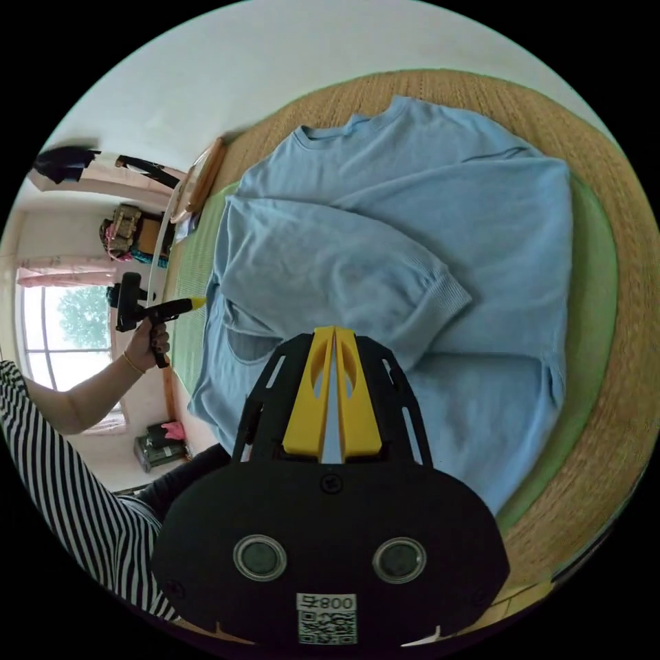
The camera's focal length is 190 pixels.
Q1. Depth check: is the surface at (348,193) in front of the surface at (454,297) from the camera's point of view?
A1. No.

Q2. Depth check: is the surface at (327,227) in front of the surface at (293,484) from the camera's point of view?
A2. No.

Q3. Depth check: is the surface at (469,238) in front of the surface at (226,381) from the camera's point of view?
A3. Yes.

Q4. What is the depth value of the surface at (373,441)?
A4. Maybe 62 mm.

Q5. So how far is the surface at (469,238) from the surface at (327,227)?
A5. They're about 160 mm apart.

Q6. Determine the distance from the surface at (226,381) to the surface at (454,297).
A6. Just about 405 mm.

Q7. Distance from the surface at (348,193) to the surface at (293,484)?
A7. Estimated: 276 mm.

